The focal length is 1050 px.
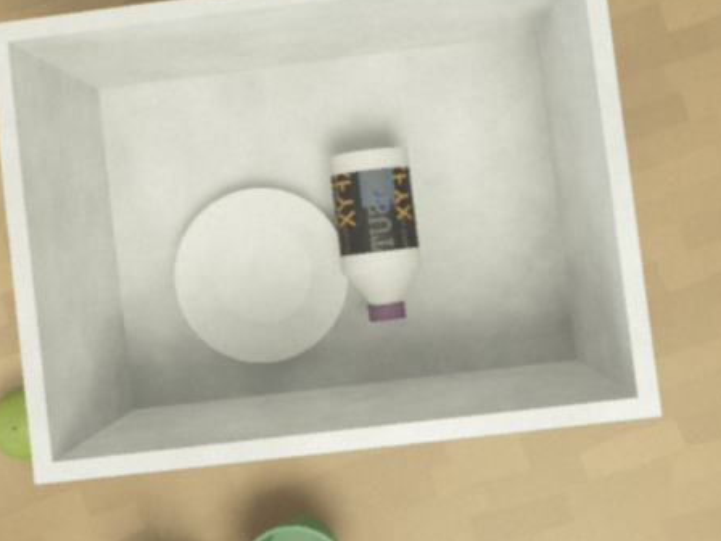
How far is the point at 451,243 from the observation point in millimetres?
886

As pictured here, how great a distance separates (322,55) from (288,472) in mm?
351

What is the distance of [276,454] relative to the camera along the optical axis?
26.63 inches

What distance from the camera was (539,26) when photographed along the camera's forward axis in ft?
2.793

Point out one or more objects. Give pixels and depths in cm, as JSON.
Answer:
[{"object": "plate", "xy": [259, 276], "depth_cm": 88.8}, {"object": "bottle", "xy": [377, 226], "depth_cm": 82.0}]

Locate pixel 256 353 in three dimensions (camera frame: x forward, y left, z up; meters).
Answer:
(0.876, 0.086, -0.068)

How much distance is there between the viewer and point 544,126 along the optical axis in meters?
0.882

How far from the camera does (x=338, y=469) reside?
89.7 centimetres

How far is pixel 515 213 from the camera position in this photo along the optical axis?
88.4 cm

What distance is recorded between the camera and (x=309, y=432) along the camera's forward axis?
683mm

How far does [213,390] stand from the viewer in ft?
2.937

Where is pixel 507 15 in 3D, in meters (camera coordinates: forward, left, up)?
(0.791, -0.112, 0.193)

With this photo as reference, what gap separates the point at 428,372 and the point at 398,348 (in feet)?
0.106
